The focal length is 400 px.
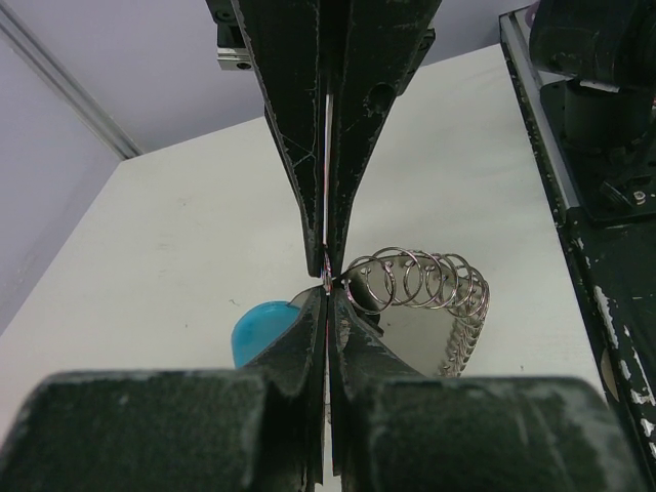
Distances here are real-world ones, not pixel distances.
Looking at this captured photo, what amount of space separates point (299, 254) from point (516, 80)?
0.328 metres

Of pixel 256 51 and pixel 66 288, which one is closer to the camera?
pixel 256 51

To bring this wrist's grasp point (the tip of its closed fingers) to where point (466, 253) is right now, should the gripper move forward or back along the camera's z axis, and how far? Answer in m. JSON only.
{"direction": "forward", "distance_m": 0.194}

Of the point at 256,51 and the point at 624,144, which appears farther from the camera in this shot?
the point at 624,144

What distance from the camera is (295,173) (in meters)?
0.131

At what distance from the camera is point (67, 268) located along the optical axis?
595 mm

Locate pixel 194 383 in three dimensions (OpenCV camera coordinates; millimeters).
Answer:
(-12, 12, 33)

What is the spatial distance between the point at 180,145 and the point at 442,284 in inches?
26.49

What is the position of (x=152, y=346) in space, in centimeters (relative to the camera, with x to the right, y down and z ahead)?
(-19.2, 10.7, 41.9)

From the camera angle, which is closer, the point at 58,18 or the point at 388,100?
the point at 388,100

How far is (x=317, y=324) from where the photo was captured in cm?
10.7

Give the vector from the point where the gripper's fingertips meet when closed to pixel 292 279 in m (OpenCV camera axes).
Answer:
(-0.039, 0.015, 0.253)

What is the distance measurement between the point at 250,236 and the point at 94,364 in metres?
0.221

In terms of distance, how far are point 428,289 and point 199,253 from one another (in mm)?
387

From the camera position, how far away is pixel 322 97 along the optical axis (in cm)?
11.5

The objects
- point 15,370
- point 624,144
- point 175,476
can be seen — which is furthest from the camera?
point 15,370

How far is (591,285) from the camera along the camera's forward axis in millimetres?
285

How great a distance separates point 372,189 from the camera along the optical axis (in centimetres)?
44.3

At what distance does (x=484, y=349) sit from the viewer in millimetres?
286

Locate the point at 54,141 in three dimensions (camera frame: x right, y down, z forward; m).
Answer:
(-0.487, -0.180, 0.690)

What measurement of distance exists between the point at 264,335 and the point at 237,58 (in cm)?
11.5

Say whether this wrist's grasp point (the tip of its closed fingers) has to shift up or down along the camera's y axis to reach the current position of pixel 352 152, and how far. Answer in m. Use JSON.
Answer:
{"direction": "up", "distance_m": 0.049}

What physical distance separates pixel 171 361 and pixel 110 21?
0.565 m

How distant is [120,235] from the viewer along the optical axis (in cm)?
59.6

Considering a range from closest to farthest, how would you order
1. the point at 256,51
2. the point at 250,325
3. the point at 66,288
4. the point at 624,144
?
the point at 256,51 → the point at 250,325 → the point at 624,144 → the point at 66,288

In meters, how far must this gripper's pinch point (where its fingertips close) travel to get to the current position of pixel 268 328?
0.039

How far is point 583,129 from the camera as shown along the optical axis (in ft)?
1.090
